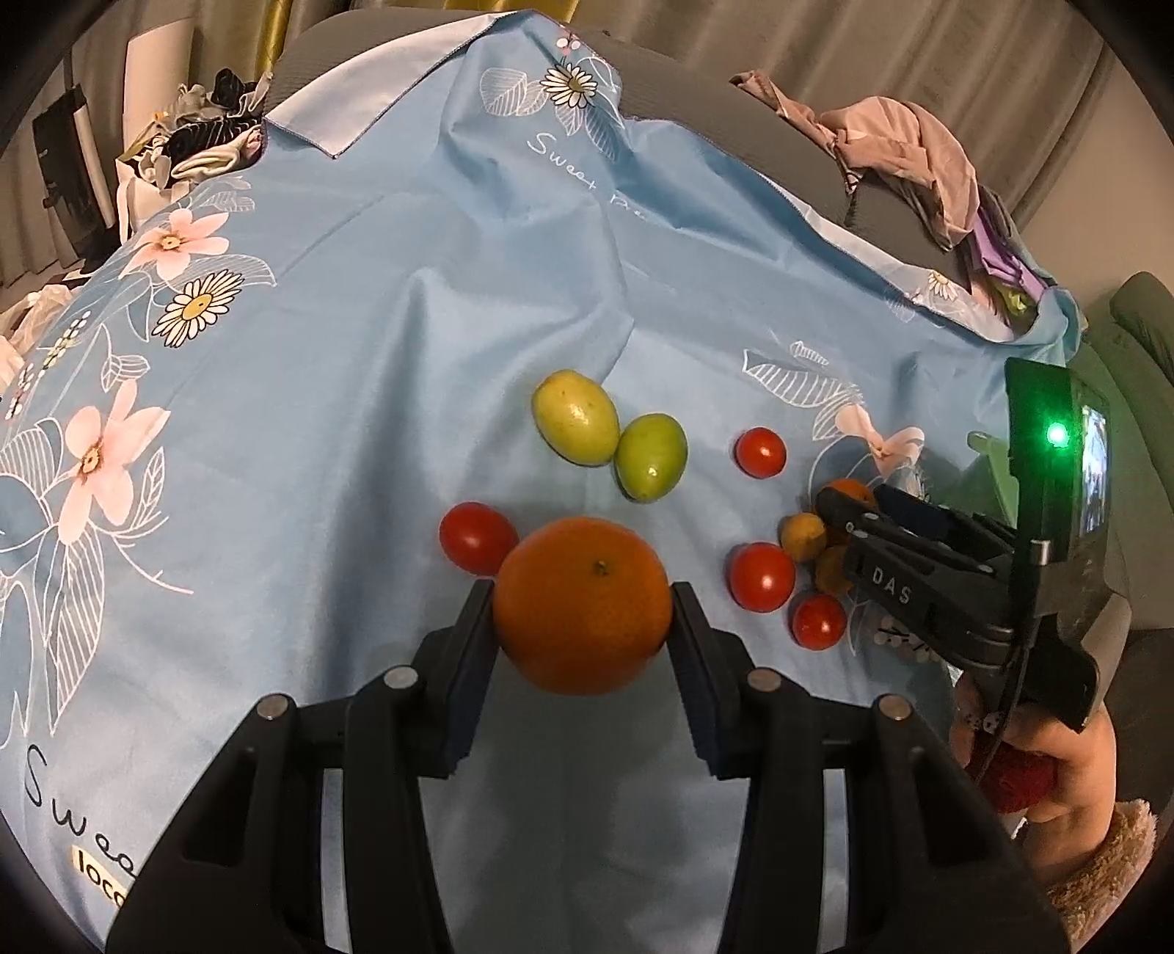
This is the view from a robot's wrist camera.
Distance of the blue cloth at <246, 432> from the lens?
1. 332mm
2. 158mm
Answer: 2.
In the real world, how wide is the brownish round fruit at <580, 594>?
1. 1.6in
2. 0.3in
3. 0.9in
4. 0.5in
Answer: 1.
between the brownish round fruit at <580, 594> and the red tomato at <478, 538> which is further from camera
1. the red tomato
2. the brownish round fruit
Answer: 1.
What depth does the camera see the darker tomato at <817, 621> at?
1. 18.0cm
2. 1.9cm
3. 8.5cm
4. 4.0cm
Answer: 1.
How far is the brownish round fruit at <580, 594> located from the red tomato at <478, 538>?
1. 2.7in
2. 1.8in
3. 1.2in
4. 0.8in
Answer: 1.
